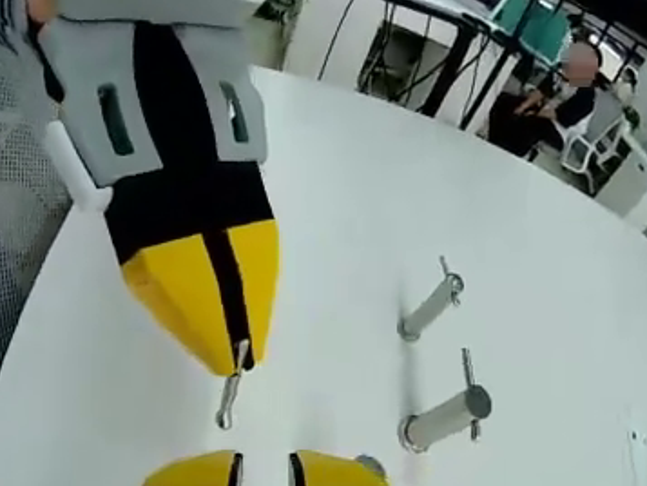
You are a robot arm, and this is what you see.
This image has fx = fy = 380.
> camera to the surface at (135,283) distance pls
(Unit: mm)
100 millimeters
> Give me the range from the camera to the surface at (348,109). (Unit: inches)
18.8 inches
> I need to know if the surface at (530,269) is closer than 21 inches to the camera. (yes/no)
Yes
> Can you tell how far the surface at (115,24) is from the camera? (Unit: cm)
9.9 centimeters
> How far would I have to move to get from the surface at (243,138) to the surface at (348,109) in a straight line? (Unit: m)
0.377 meters
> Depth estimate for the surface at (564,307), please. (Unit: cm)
37.5 centimeters
